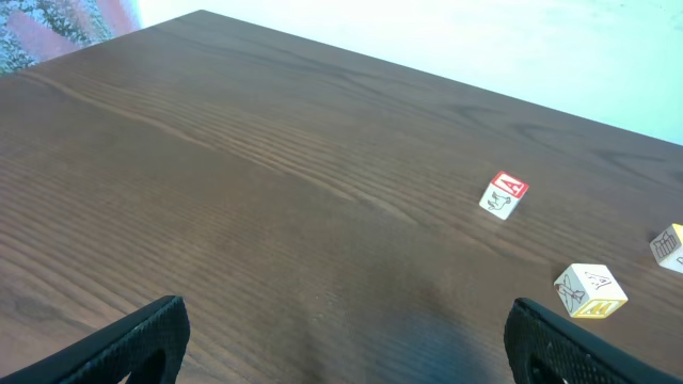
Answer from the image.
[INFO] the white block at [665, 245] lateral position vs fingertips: right 299 millimeters
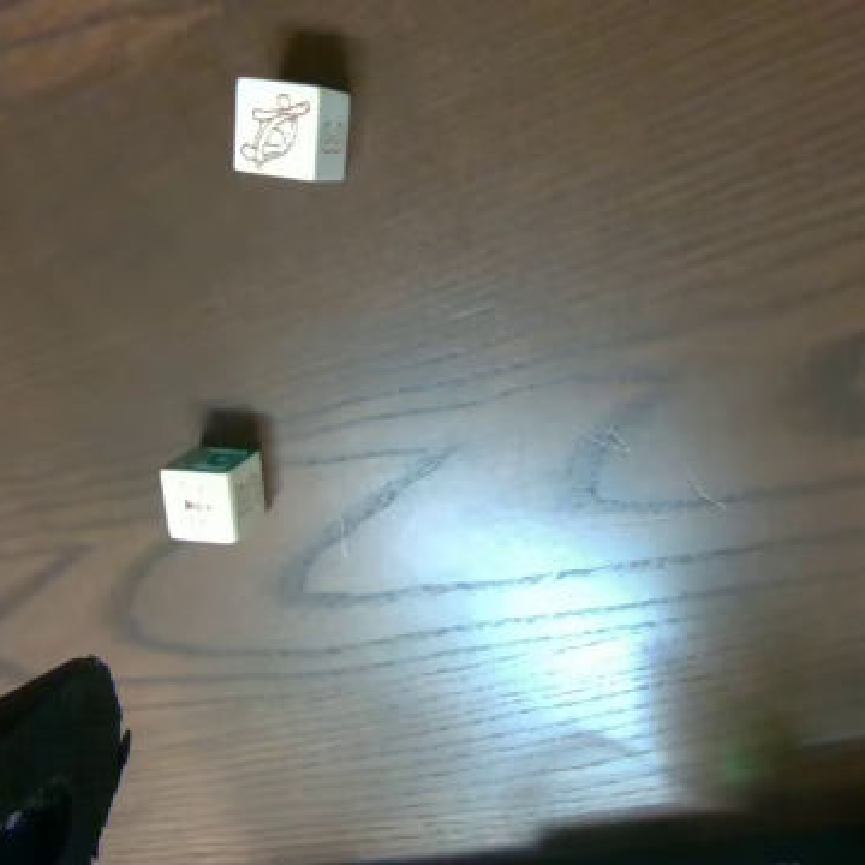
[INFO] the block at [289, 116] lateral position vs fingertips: left 67 millimeters
